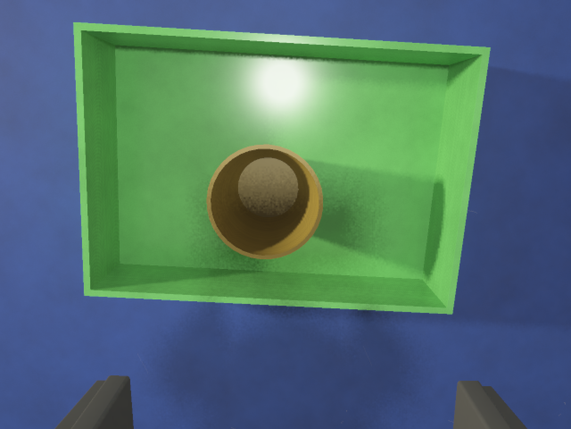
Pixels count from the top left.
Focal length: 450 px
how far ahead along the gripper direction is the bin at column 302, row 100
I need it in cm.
approx. 31.5 cm

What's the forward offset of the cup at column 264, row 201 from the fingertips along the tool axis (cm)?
approx. 31.0 cm

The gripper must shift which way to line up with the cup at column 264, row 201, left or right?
left

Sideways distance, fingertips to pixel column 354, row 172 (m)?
0.054 m right

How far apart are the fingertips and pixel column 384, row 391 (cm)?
approx. 39.0 cm

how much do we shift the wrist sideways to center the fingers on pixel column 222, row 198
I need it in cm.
5.7 cm left

